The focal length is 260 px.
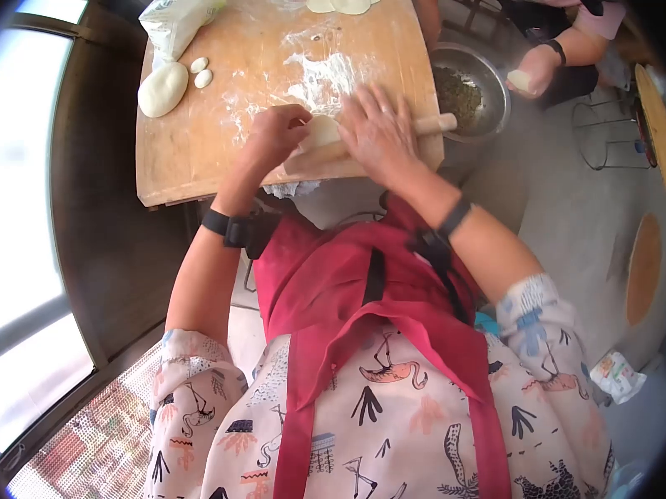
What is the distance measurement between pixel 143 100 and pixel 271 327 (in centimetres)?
52.7

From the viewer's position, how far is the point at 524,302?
0.692ft

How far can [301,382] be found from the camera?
0.193 m

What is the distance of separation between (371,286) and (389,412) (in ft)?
0.634

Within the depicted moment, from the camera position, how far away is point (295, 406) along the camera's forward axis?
0.168m

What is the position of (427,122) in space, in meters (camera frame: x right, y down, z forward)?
(0.141, -0.188, 0.327)

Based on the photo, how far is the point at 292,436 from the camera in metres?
0.144

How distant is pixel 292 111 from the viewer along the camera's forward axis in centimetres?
30.2

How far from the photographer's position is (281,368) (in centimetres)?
21.4

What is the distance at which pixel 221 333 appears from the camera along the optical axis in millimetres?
288

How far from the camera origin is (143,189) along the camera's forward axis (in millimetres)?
430

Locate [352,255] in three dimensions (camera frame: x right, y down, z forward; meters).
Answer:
(0.032, 0.011, 0.423)

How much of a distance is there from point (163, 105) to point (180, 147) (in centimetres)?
10.0

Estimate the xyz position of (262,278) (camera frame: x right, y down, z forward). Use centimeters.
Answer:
(-13.0, 5.4, 46.1)

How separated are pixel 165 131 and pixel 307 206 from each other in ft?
2.019

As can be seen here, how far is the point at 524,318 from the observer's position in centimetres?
19.4

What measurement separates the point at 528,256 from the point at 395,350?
7.65 inches
